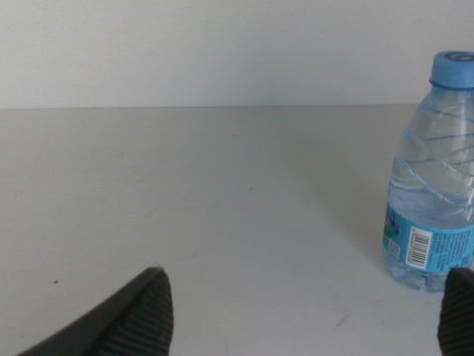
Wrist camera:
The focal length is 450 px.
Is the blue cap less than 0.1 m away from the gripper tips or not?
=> no
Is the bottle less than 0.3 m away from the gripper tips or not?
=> yes
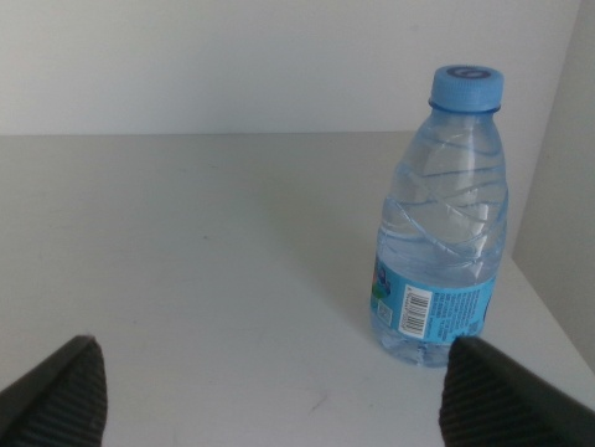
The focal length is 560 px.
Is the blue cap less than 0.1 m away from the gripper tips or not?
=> no
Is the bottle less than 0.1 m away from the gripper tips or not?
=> no
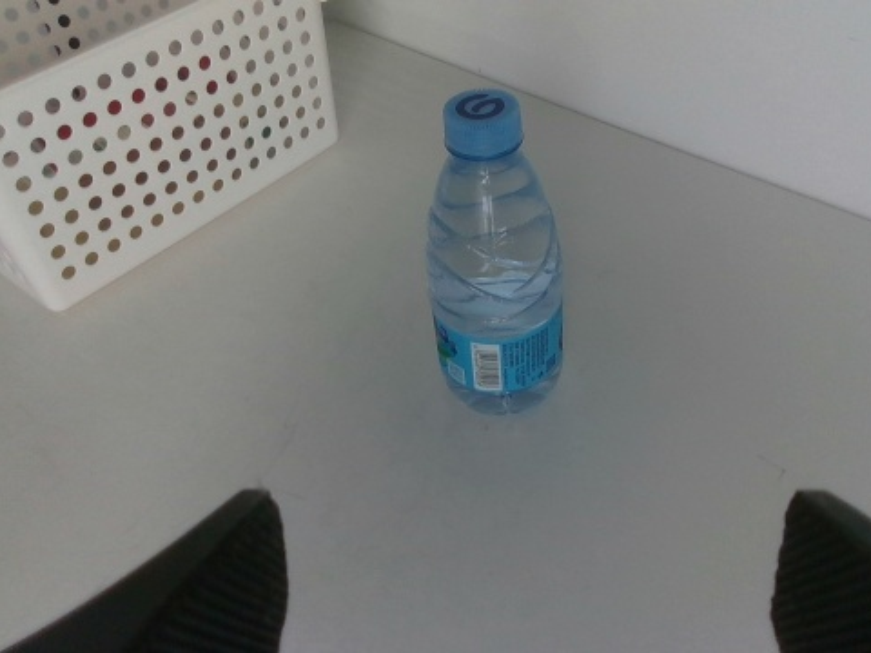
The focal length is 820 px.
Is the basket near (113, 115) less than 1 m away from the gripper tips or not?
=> yes
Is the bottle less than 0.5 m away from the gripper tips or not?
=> yes
